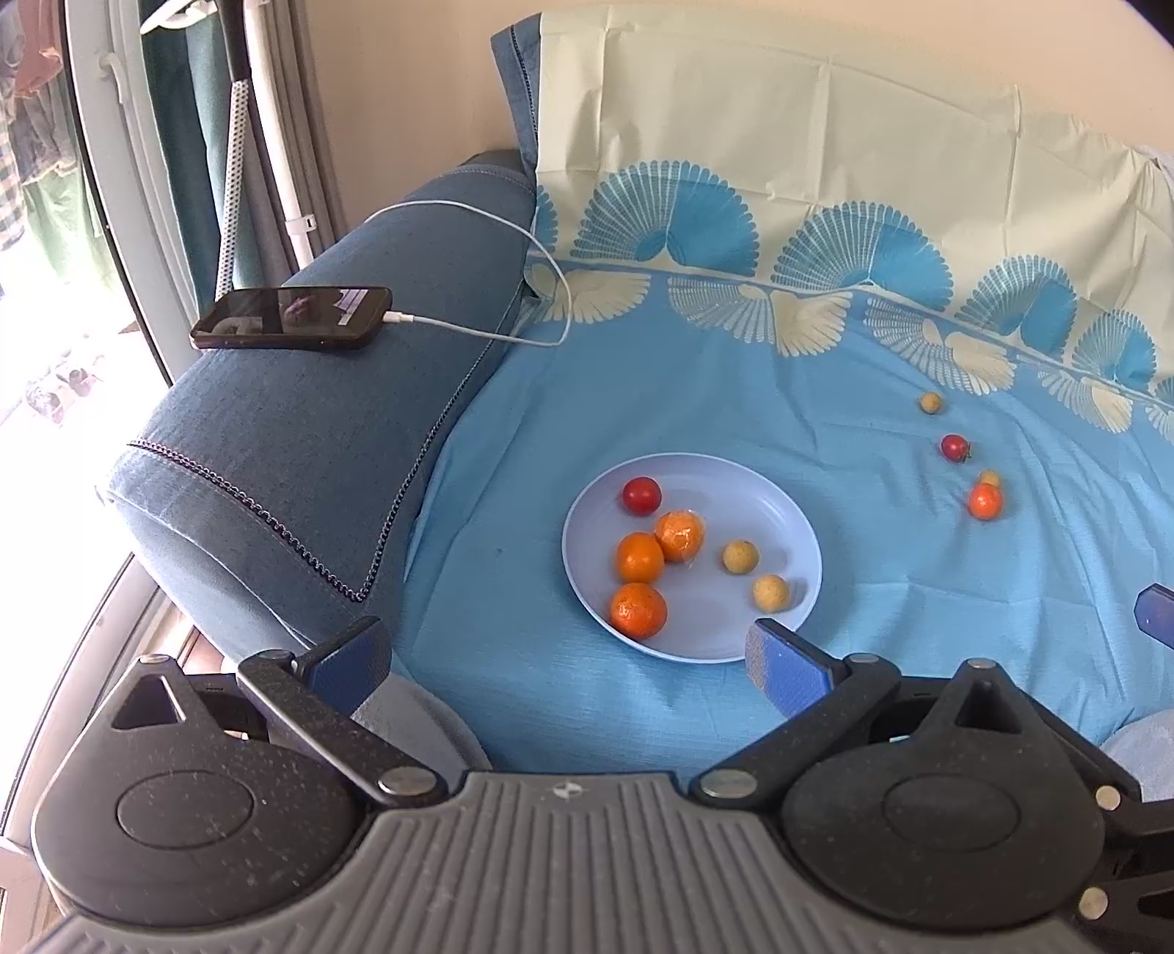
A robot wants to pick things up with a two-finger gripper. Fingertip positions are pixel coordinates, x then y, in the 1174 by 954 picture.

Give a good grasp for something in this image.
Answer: [[719, 594], [750, 536]]

